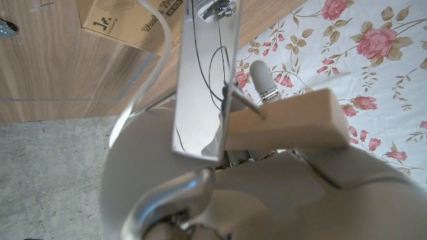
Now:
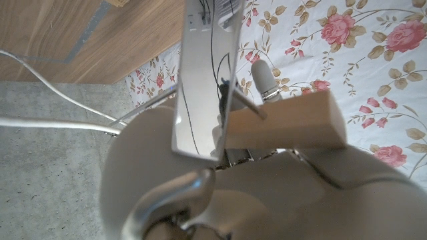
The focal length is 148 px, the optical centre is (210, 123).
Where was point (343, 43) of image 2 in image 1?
[385, 56]
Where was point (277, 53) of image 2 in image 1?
[309, 73]
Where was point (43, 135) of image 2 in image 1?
[97, 161]
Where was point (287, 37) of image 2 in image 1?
[318, 56]
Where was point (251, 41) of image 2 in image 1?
[279, 64]
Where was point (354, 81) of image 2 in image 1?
[408, 95]
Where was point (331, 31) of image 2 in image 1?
[369, 46]
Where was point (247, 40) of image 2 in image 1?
[275, 63]
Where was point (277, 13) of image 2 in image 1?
[304, 36]
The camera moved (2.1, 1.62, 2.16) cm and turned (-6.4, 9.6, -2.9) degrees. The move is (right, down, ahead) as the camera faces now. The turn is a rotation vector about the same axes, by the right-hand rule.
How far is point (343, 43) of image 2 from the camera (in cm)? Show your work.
In image 1: (385, 56)
Lens distortion: small, but non-square pixels can throw off triangulation
Depth by eye ≈ 33.2 cm
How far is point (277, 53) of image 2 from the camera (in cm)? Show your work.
In image 1: (309, 73)
Lens distortion: small, but non-square pixels can throw off triangulation
Depth by eye ≈ 40.7 cm
